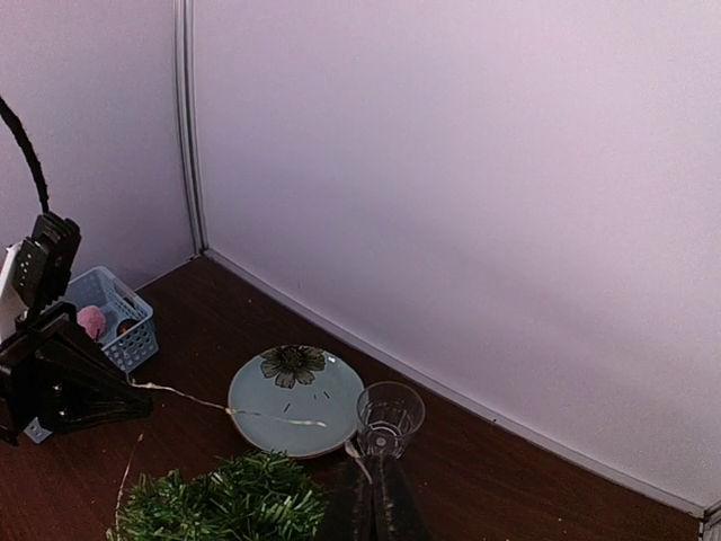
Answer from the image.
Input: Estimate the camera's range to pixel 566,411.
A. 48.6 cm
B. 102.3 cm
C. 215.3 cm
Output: A. 48.6 cm
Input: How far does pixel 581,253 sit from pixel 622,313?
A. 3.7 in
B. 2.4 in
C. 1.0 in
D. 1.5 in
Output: A. 3.7 in
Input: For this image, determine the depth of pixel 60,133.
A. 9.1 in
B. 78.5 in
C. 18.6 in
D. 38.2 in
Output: C. 18.6 in
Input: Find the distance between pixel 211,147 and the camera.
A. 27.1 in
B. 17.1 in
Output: A. 27.1 in
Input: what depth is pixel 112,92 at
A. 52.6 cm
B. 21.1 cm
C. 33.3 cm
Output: A. 52.6 cm
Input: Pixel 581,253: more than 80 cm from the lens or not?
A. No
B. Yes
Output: A. No
